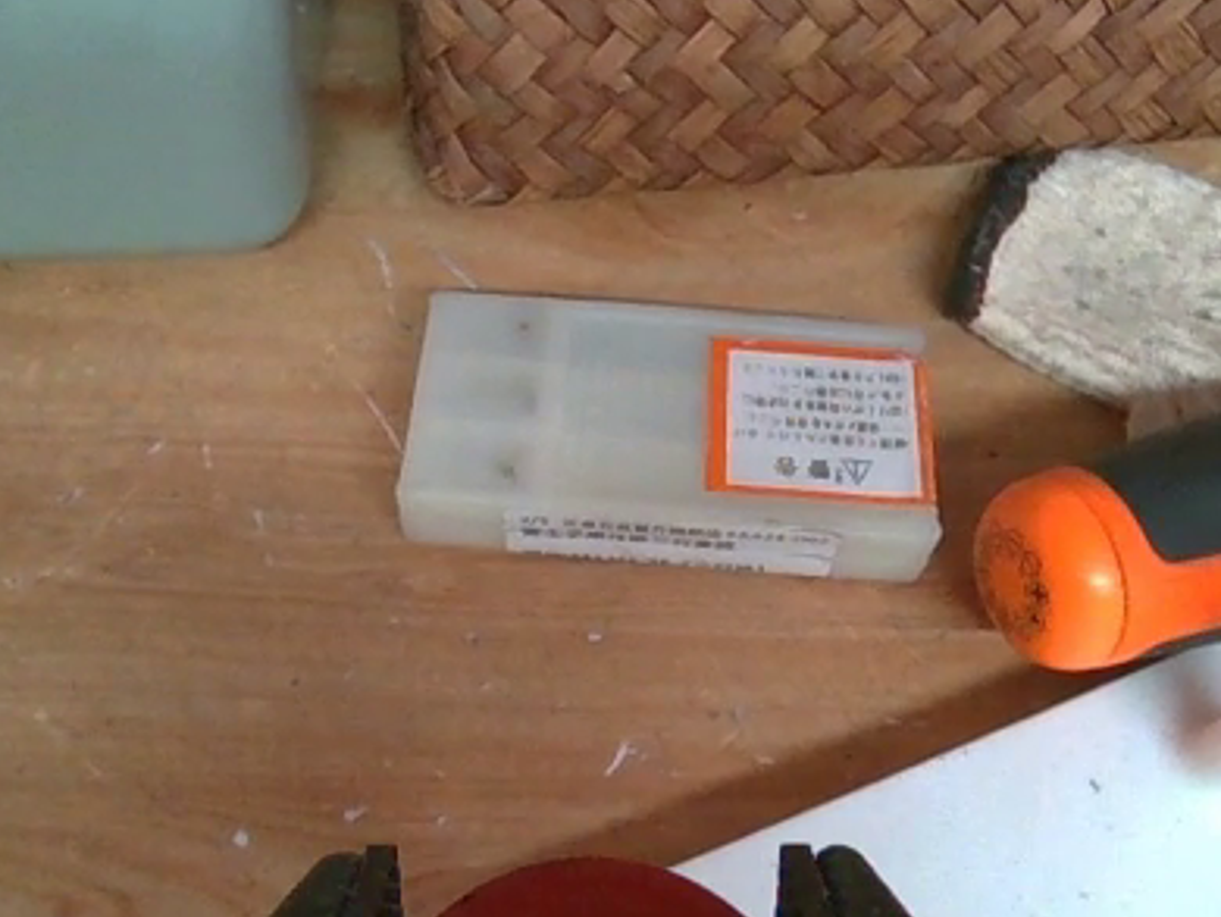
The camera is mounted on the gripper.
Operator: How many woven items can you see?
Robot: There is one woven item.
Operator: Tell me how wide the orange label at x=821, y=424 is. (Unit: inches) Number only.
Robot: 1.6
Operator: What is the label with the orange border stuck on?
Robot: The translucent plastic case
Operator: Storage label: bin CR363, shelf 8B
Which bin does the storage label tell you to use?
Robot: Bin CR363
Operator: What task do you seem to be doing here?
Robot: Reaching for a small plastic case
